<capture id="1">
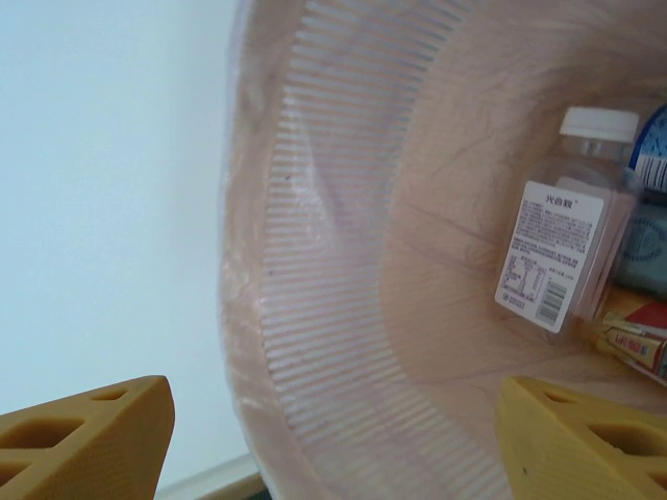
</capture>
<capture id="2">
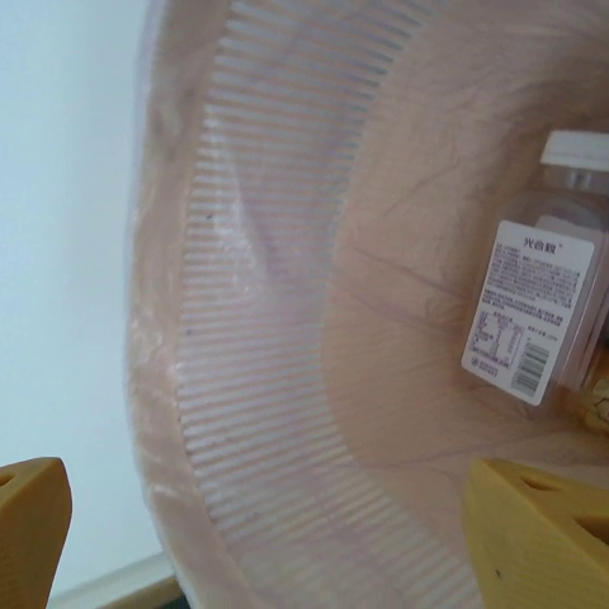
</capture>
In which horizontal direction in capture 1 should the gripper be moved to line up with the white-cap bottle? right
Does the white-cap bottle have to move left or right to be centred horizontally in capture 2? left
